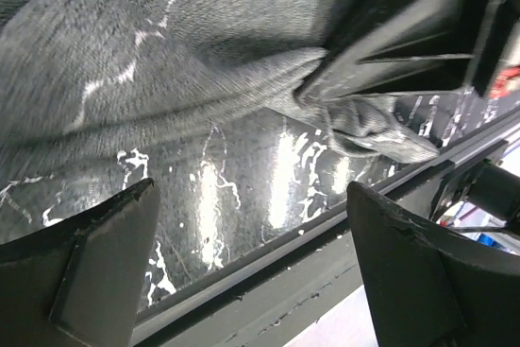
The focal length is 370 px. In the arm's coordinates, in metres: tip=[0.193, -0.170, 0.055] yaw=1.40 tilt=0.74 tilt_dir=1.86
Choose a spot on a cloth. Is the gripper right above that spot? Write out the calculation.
Cloth: pixel (117, 30)
Where the gripper would land: (197, 141)
Gap right in the image ≈ -0.029 m
Gap up in the image ≈ 0.059 m
Image right, in the arm's axes = (cos(yaw), sin(yaw)) = (cos(1.40), sin(1.40)) = (0.170, 0.985)
Image up, in the arm's axes = (-sin(yaw), cos(yaw)) = (-0.985, 0.170)
Move = gap right · image right + gap up · image up = -0.029 · (0.170, 0.985) + 0.059 · (-0.985, 0.170) = (-0.063, -0.019) m
Target = tip + move = (0.193, -0.170) + (-0.063, -0.019) = (0.130, -0.189) m
Distance to move = √((-0.063)² + (-0.019)²) = 0.066 m
Lined up (within 0.02 m)? 0.066 ≥ 0.02, so no
